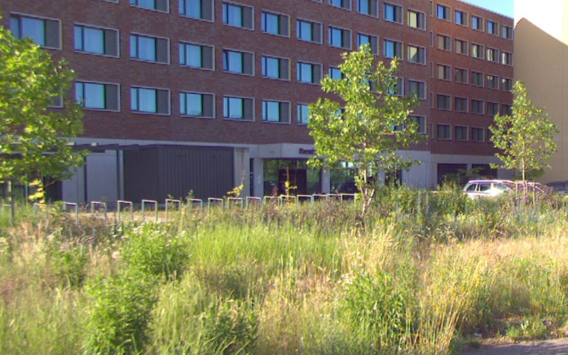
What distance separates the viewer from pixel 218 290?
6997 mm

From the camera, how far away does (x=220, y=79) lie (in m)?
43.5

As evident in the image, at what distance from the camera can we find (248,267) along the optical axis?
25.8ft

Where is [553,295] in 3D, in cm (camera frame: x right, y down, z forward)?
(335, 142, 772)

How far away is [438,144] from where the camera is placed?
6576 cm

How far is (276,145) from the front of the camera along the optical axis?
43937mm

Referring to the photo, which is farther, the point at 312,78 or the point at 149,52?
the point at 312,78

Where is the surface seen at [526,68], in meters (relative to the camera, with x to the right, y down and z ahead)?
(22.98, -9.94, 59.54)

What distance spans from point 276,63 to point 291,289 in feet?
135

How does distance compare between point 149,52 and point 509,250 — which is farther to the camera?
point 149,52

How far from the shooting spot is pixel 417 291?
7186 millimetres

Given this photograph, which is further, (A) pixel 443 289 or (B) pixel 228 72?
(B) pixel 228 72

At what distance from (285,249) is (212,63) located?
36001 millimetres

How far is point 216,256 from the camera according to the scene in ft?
27.1

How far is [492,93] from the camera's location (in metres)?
72.5

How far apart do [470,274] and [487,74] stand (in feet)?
229

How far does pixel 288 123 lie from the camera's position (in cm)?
4717

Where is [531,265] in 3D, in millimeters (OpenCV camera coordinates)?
(3476, 1183, 8758)

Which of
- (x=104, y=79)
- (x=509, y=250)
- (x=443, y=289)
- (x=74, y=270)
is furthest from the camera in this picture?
(x=104, y=79)

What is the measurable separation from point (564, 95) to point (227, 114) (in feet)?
106

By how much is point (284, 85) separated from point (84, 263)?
131ft

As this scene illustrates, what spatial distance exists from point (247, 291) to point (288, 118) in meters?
40.5

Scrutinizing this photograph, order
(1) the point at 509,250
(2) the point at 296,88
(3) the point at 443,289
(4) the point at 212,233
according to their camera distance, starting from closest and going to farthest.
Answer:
1. (3) the point at 443,289
2. (4) the point at 212,233
3. (1) the point at 509,250
4. (2) the point at 296,88
